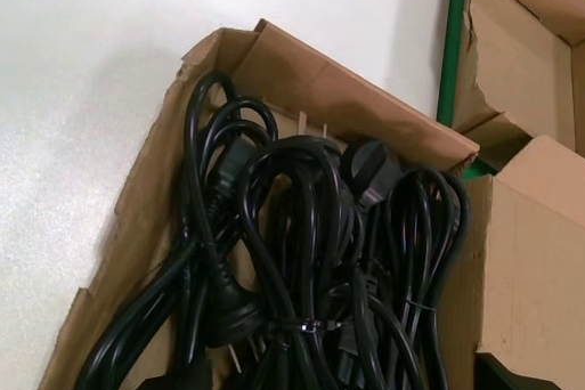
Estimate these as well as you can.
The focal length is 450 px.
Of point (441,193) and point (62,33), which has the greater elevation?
Point (441,193) is higher.
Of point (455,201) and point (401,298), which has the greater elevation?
It's point (455,201).
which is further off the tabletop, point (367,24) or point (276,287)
It's point (276,287).
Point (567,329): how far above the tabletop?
Its height is 1.9 in.
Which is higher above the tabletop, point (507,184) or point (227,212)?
Point (507,184) is higher.
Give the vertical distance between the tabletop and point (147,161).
It's 1.8 in up.
